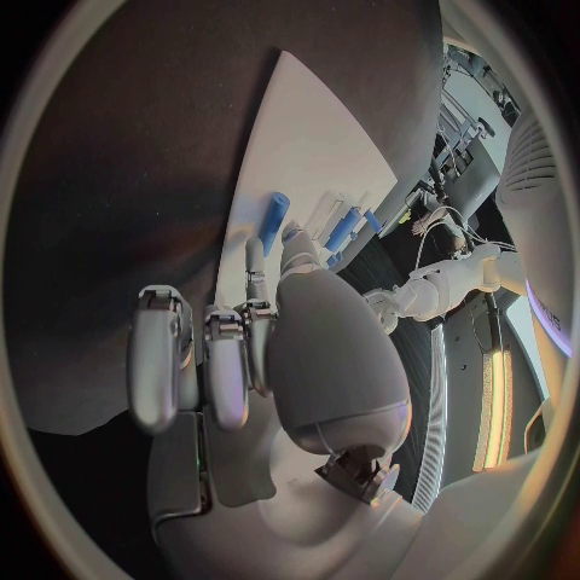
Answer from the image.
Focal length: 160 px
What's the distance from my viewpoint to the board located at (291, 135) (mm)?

87 mm.

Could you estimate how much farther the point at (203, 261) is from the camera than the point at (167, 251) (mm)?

32 mm.

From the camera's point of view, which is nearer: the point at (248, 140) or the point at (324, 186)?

The point at (248, 140).

